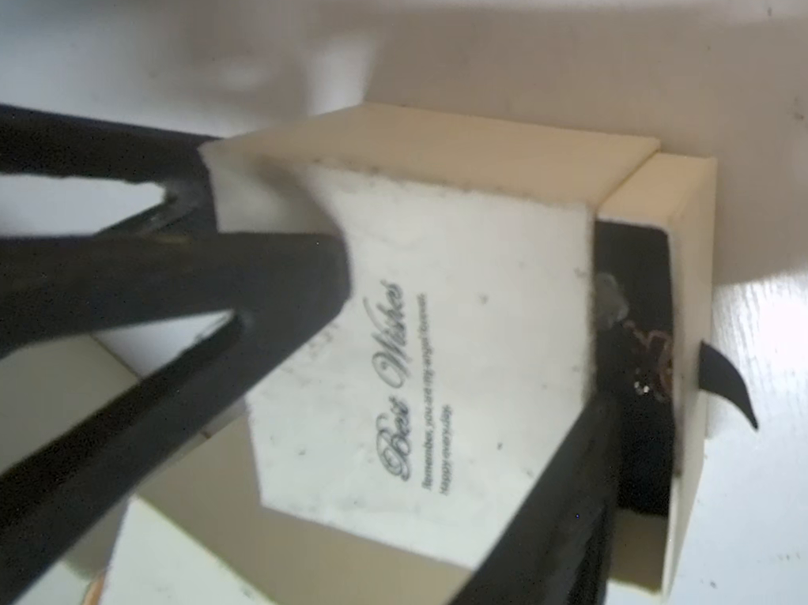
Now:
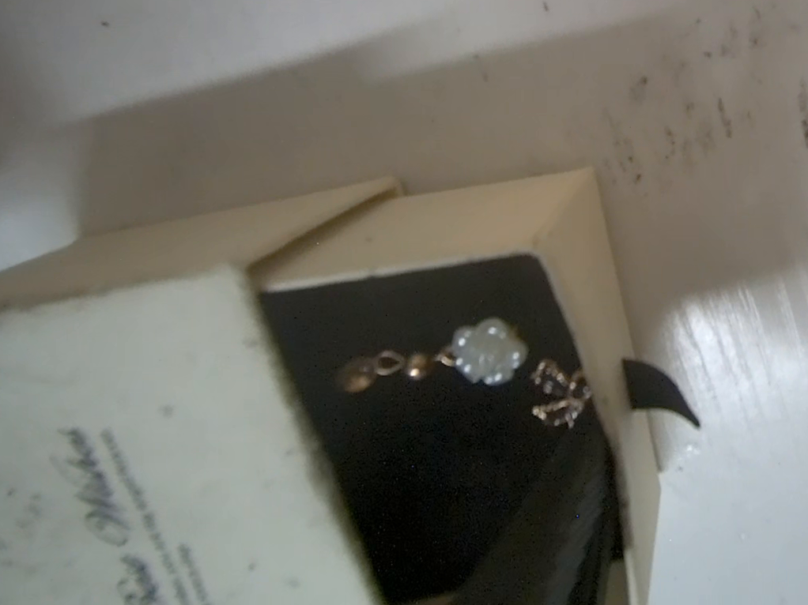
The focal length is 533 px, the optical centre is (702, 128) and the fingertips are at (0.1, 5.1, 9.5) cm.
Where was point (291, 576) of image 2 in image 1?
[528, 466]
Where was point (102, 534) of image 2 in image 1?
[382, 372]
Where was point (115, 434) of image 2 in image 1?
[429, 300]
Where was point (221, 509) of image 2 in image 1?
[494, 391]
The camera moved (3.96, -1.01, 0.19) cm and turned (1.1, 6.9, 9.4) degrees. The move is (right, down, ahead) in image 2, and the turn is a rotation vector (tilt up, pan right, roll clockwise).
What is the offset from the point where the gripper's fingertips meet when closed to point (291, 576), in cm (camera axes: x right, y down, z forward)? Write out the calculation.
Match in image 1: (528, 466)
Lens distortion: small
Without the rotation = (528, 466) rotated by (-1.1, -6.9, -9.4) degrees = (514, 526)
Parallax in x = 514 - 291 = 223 px
Pixels from centre = 514 - 702 = -188 px
Depth = (focal length * move right - pixels from centre * move ahead) / parallax = (533 * 3.96 - (-188) * 0.19) / 223 = (2110.68 - (-35.72)) / 223 = 2146.4 / 223 = 9.6 cm
Right of the camera ~ -7.5 cm
Down from the camera ~ 7.6 cm
Offset = (right, down, depth) - fingertips = (-7.5, 7.6, 9.6) - (0.1, 5.1, 9.5) = (-7.6, 2.5, 0.1) cm
Would the fingertips close on that exact spot? no
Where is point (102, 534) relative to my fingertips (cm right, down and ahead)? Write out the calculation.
Match in image 1: (382, 372)
Lens distortion: small
Without the rotation = (382, 372) rotated by (-1.1, -6.9, -9.4) degrees = (335, 464)
Parallax in x = 335 - 102 = 233 px
Pixels from centre = 335 - 702 = -367 px
Depth = (focal length * move right - pixels from centre * move ahead) / parallax = (533 * 3.96 - (-367) * 0.19) / 233 = (2110.68 - (-69.73)) / 233 = 2180.41 / 233 = 9.4 cm
Right of the camera ~ -10.6 cm
Down from the camera ~ 6.7 cm
Offset = (right, down, depth) - fingertips = (-10.6, 6.7, 9.4) - (0.1, 5.1, 9.5) = (-10.7, 1.6, -0.1) cm
Would the fingertips close on that exact spot? no
